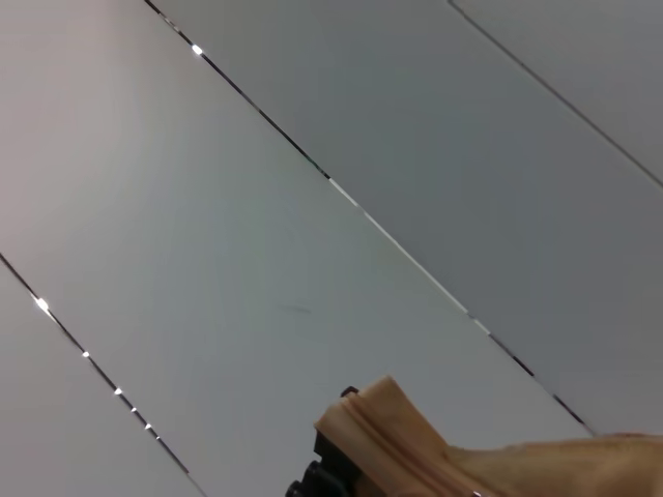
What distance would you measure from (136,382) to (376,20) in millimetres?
528

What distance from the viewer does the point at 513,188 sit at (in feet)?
2.40

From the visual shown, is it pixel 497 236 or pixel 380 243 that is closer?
pixel 497 236

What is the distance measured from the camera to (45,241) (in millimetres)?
834

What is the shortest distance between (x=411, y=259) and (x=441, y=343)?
0.13 metres

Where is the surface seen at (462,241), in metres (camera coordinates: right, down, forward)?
(0.164, -0.011, 0.829)

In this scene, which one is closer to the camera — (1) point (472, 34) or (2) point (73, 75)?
(1) point (472, 34)

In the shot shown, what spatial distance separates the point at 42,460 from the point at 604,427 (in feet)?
2.34

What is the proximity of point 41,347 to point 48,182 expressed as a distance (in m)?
0.23

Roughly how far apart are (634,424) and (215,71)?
0.76 metres

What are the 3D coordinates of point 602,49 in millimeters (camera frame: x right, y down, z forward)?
(240, -183, 578)

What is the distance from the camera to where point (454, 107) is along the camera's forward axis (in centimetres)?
71.8

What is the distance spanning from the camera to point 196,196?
88.6 centimetres

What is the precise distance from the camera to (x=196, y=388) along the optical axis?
0.81 meters

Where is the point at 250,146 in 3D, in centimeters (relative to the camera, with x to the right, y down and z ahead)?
(-13.0, -15.2, 92.3)

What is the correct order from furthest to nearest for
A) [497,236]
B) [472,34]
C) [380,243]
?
1. [380,243]
2. [497,236]
3. [472,34]

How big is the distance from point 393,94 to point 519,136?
166 mm

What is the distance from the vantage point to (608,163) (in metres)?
0.64

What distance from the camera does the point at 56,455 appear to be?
756 millimetres

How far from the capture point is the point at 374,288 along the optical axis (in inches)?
34.87

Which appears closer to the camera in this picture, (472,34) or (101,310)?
(472,34)

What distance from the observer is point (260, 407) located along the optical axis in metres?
0.81

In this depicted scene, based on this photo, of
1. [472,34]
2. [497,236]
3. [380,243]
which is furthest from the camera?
[380,243]
